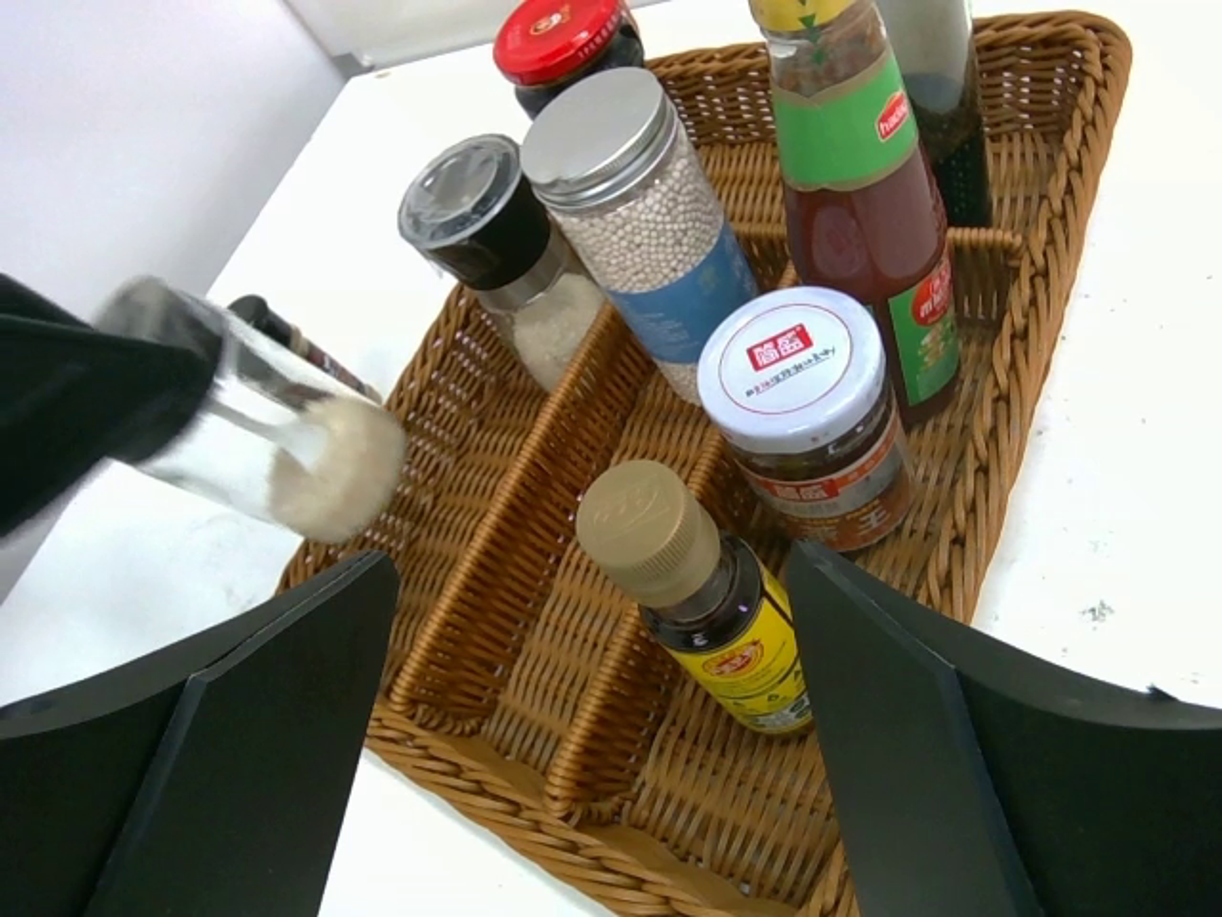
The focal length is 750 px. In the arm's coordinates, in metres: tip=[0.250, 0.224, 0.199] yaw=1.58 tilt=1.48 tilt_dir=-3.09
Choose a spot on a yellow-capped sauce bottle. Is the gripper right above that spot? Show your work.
Yellow-capped sauce bottle: pixel (715, 606)
Going straight down, the gripper lands at: (734, 686)
Error right in the image ~ 0.006 m (as if seen from straight overhead; perspective puts the point's pixel left of the landing spot)
Error up in the image ~ 0.011 m
Image right, in the arm's axes = (cos(yaw), sin(yaw)) = (cos(1.58), sin(1.58)) = (-0.009, 1.000)
Image up, in the arm's axes = (-sin(yaw), cos(yaw)) = (-1.000, -0.009)
Move = error right * image right + error up * image up = 0.006 * (-0.009, 1.000) + 0.011 * (-1.000, -0.009) = (-0.011, 0.006) m
New position = tip + move = (0.250, 0.224) + (-0.011, 0.006) = (0.239, 0.230) m
Length of the move = sqrt((-0.011)**2 + 0.006**2) = 0.013 m
Lined up (within 0.02 m)? 0.013 < 0.02, so yes
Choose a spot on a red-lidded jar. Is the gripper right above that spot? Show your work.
Red-lidded jar: pixel (554, 42)
Going straight down, the gripper lands at: (734, 686)
Error right in the image ~ -0.035 m
Error up in the image ~ 0.278 m
Image right, in the arm's axes = (cos(yaw), sin(yaw)) = (cos(1.58), sin(1.58)) = (-0.009, 1.000)
Image up, in the arm's axes = (-sin(yaw), cos(yaw)) = (-1.000, -0.009)
Move = error right * image right + error up * image up = -0.035 * (-0.009, 1.000) + 0.278 * (-1.000, -0.009) = (-0.278, -0.038) m
New position = tip + move = (0.250, 0.224) + (-0.278, -0.038) = (-0.028, 0.186) m
Length of the move = sqrt((-0.278)**2 + (-0.038)**2) = 0.281 m
Lined up (within 0.02 m)? 0.281 >= 0.02, so no
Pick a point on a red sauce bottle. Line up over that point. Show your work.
Red sauce bottle: pixel (863, 205)
Going straight down, the gripper lands at: (734, 686)
Error right in the image ~ 0.068 m
Error up in the image ~ 0.127 m
Image right, in the arm's axes = (cos(yaw), sin(yaw)) = (cos(1.58), sin(1.58)) = (-0.009, 1.000)
Image up, in the arm's axes = (-sin(yaw), cos(yaw)) = (-1.000, -0.009)
Move = error right * image right + error up * image up = 0.068 * (-0.009, 1.000) + 0.127 * (-1.000, -0.009) = (-0.128, 0.067) m
New position = tip + move = (0.250, 0.224) + (-0.128, 0.067) = (0.122, 0.291) m
Length of the move = sqrt((-0.128)**2 + 0.067**2) = 0.144 m
Lined up to begin with (within 0.02 m)? 0.144 >= 0.02, so no
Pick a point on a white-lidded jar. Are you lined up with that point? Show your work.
White-lidded jar: pixel (795, 392)
Going straight down, the gripper lands at: (734, 686)
Error right in the image ~ 0.034 m
Error up in the image ~ 0.085 m
Image right, in the arm's axes = (cos(yaw), sin(yaw)) = (cos(1.58), sin(1.58)) = (-0.009, 1.000)
Image up, in the arm's axes = (-sin(yaw), cos(yaw)) = (-1.000, -0.009)
Move = error right * image right + error up * image up = 0.034 * (-0.009, 1.000) + 0.085 * (-1.000, -0.009) = (-0.085, 0.033) m
New position = tip + move = (0.250, 0.224) + (-0.085, 0.033) = (0.165, 0.257) m
Length of the move = sqrt((-0.085)**2 + 0.033**2) = 0.091 m
Lined up (within 0.02 m)? 0.091 >= 0.02, so no
